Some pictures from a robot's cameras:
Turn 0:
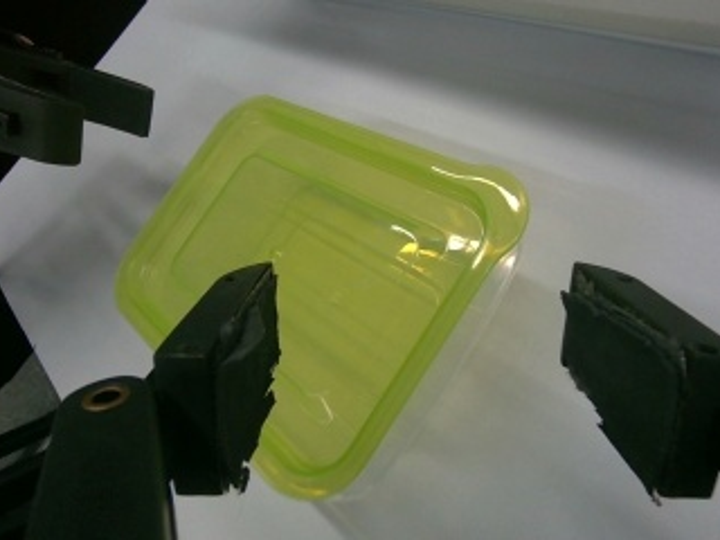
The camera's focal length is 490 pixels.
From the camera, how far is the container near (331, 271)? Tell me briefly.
Approximately 222 mm.
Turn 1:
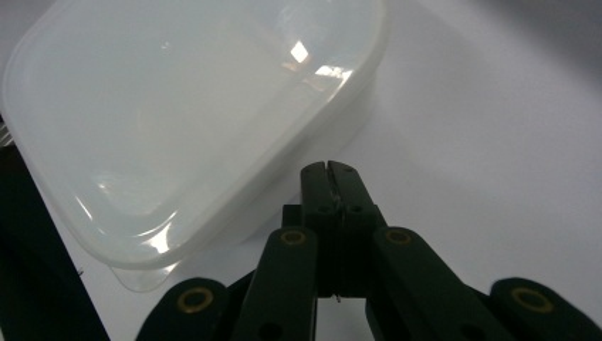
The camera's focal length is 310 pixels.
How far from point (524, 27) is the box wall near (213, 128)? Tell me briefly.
I get 145 mm.
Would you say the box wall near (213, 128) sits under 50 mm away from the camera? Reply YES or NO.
NO.
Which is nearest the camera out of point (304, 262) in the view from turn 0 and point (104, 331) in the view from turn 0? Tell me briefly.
It looks like point (304, 262) in the view from turn 0 is nearer.
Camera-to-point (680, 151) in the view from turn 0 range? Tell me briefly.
It's about 169 mm away.
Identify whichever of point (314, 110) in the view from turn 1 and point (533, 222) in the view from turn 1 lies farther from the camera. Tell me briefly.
Farther: point (533, 222) in the view from turn 1
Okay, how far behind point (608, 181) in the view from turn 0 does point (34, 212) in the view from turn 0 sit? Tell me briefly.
Depth difference is 205 mm.
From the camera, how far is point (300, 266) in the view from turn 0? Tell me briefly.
Around 231 mm.
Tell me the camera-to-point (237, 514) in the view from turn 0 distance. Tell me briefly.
Its depth is about 199 mm.
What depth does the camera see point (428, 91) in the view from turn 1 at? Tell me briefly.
The camera is 144 mm from point (428, 91) in the view from turn 1.
